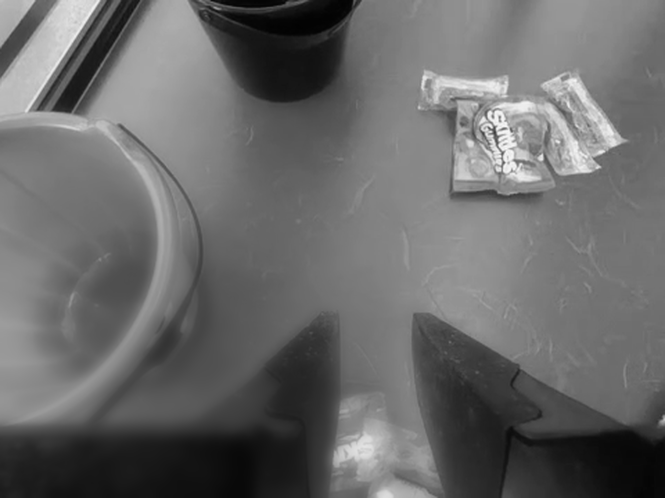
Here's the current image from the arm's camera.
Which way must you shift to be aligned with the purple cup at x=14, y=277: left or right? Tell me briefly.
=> Relative to the gripper, the purple cup at x=14, y=277 is on the left.
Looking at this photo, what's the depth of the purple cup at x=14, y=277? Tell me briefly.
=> The purple cup at x=14, y=277 appears at a camera distance of 30 centimeters.
